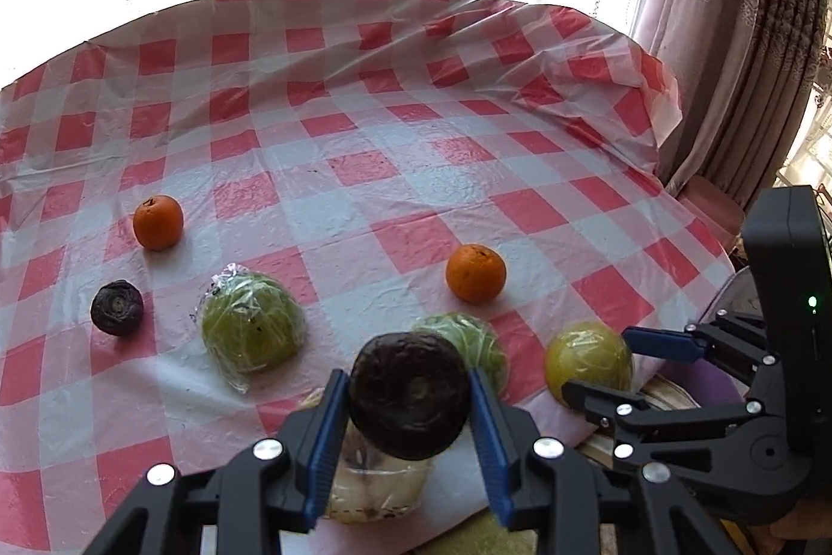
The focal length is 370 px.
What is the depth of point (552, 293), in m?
0.25
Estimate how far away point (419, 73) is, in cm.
51.3
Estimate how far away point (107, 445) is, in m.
0.15
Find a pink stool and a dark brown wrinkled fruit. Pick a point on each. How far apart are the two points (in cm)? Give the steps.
Pink stool: pixel (703, 200), depth ≈ 91.3 cm
Dark brown wrinkled fruit: pixel (409, 390), depth ≈ 10.6 cm
Difference across the image ≈ 102.6 cm
Depth difference = 91.3 - 10.6 = 80.7 cm
Straight-line distance = sqrt(difference across the image^2 + depth difference^2) = sqrt(102.6^2 + 80.7^2) = 130.5 cm
